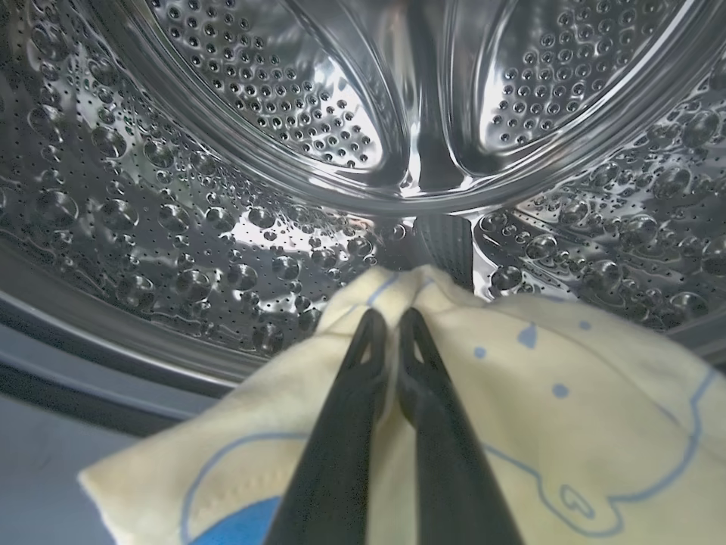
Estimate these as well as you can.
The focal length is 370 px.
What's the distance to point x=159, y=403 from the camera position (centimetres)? 15.8 cm from the camera.
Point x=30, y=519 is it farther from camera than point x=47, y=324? No
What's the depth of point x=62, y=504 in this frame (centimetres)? About 12.5 cm.
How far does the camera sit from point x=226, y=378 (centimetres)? 17.6 cm from the camera.
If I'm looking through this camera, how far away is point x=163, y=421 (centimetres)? It's roughly 15.8 cm from the lens.
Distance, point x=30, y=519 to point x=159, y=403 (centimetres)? About 5.0 cm.
